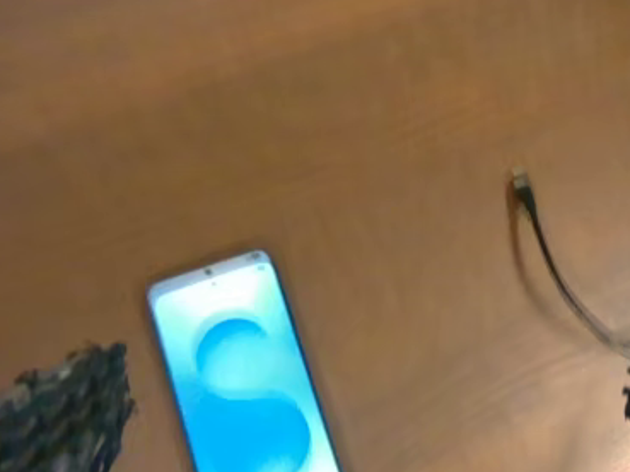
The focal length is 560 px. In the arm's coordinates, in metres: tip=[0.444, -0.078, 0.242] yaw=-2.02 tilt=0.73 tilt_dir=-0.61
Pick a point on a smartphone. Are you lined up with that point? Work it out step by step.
Smartphone: at (233, 354)
Spot straight below the gripper: (332, 350)
Gap right in the picture ≈ -0.058 m
Gap up in the picture ≈ -0.004 m
Picture right, in the arm's axes = (cos(yaw), sin(yaw)) = (cos(-2.02), sin(-2.02)) = (-0.434, -0.901)
Picture up, in the arm's axes = (-sin(yaw), cos(yaw)) = (0.901, -0.434)
Move = gap right × picture right + gap up × picture up = -0.058 × (-0.434, -0.901) + (-0.004) × (0.901, -0.434) = (0.022, 0.054) m
Target = tip + move = (0.444, -0.078) + (0.022, 0.054) = (0.466, -0.024) m
Distance to move = √(0.022² + 0.054²) = 0.058 m
Lined up (within 0.02 m)? 0.058 ≥ 0.02, so no
